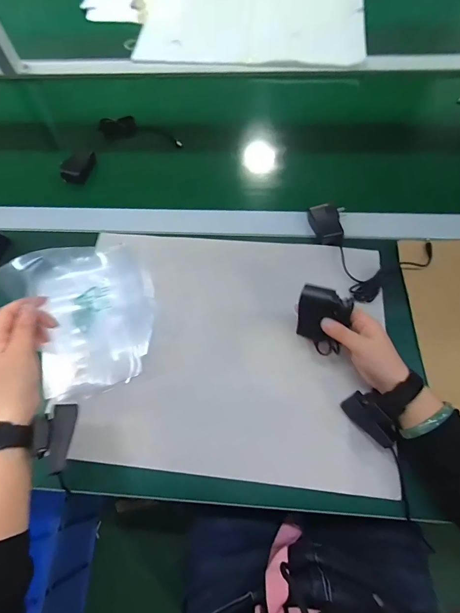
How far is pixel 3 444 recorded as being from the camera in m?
0.347

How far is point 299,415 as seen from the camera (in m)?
0.459

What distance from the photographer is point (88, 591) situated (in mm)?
979

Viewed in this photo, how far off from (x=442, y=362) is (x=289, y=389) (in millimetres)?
271

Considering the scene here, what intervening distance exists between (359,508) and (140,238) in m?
0.498

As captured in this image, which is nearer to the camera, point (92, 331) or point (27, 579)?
point (27, 579)

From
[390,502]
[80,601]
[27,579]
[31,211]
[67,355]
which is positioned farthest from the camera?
[80,601]

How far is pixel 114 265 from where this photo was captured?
56.2 centimetres

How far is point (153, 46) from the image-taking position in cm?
97.5

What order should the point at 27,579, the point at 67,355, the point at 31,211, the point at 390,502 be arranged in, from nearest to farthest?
the point at 27,579, the point at 390,502, the point at 67,355, the point at 31,211

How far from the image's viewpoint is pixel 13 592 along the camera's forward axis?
1.110ft

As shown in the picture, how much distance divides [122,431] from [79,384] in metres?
0.093

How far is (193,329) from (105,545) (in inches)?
35.80

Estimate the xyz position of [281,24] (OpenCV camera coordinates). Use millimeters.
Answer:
(133, -734, 869)

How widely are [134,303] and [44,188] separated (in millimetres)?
436

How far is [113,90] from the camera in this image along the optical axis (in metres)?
1.078

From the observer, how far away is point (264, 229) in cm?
66.9

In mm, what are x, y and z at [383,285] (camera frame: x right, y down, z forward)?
(240, -33, 543)

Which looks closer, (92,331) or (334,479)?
(334,479)

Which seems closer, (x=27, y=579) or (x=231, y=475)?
(x=27, y=579)

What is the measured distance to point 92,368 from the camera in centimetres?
50.3

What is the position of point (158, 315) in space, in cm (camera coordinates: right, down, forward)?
(-10.9, 1.3, 52.0)

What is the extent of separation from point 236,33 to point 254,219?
63.7 cm
